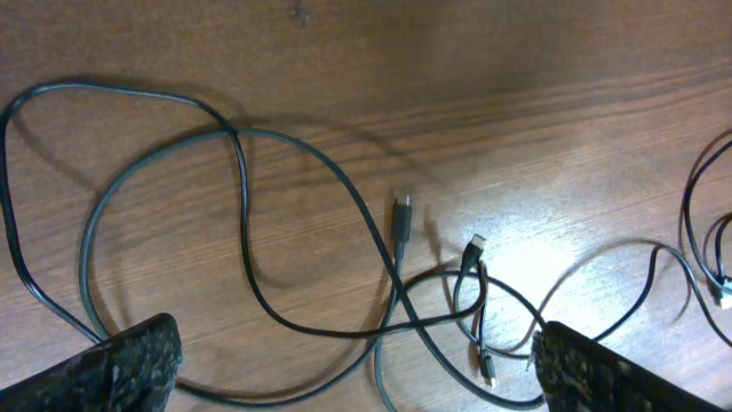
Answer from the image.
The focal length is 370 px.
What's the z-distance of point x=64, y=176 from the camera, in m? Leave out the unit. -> 0.190
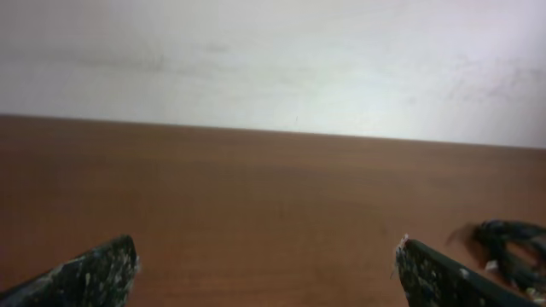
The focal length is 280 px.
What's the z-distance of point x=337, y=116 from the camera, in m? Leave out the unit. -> 0.635
